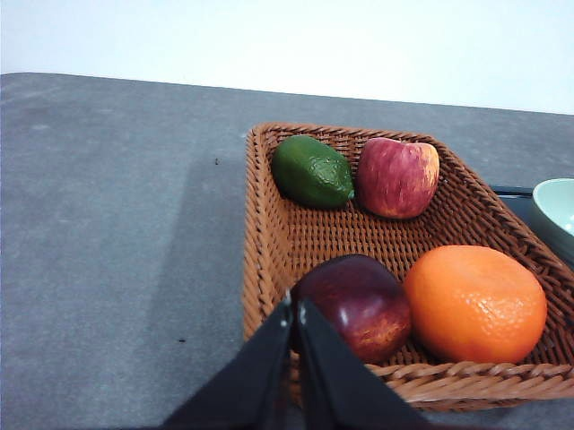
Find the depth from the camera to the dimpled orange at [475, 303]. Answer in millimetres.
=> 212 millimetres
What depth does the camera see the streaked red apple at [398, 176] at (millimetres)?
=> 335 millimetres
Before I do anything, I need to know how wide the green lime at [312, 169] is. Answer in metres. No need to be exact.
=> 0.08 metres
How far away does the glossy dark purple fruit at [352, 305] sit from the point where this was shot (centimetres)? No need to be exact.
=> 20 centimetres
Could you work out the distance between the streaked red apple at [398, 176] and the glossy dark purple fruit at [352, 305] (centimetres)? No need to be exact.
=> 16 centimetres
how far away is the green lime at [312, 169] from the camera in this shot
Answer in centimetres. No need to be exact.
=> 35 centimetres
